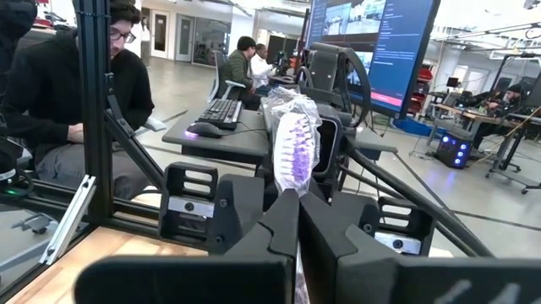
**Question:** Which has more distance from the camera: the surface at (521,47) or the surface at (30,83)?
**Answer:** surface at (521,47)

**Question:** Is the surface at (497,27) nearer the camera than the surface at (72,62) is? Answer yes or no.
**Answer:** No

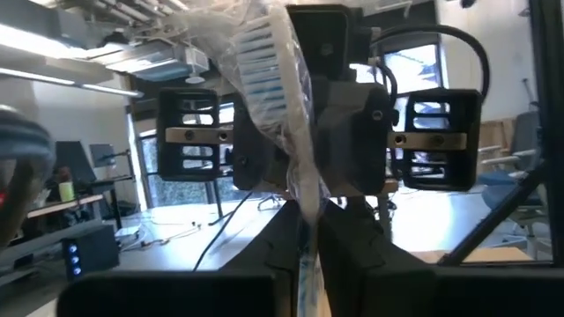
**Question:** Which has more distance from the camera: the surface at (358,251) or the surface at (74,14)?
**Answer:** surface at (74,14)

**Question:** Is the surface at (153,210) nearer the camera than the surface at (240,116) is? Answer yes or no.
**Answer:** No

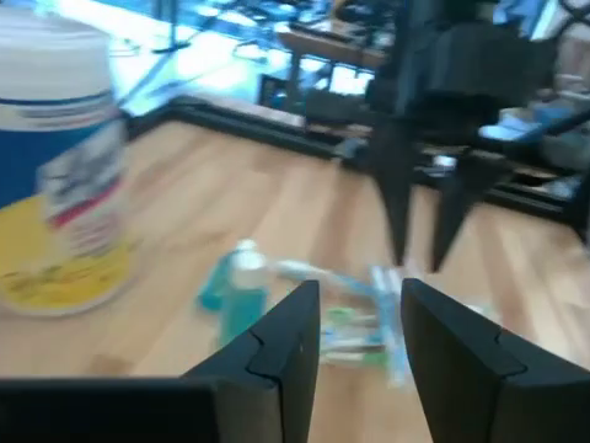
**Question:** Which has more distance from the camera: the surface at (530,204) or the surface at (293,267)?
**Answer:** surface at (530,204)

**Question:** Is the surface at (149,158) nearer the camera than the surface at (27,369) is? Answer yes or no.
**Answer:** No

